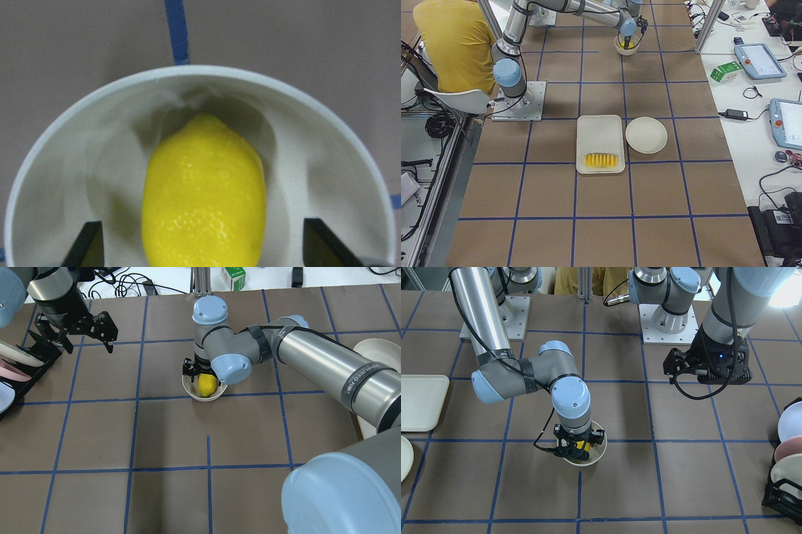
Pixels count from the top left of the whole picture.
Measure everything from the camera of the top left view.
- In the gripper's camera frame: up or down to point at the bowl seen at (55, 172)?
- up
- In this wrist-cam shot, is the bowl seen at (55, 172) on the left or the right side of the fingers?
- left
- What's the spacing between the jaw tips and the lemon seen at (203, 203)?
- 3.1 cm
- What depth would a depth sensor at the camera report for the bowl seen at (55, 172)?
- 14.3 cm
